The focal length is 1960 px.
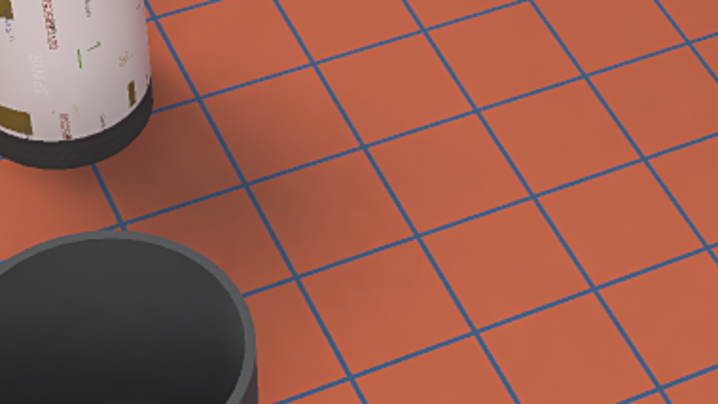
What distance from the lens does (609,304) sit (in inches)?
26.06

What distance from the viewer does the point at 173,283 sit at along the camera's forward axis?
57.9cm

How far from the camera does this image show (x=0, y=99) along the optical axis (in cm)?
67.6

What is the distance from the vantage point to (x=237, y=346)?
0.569 metres

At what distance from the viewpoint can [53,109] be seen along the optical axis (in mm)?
675

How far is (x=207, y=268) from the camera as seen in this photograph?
56.3 cm

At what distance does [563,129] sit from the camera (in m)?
0.714

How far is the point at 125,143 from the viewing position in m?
0.704
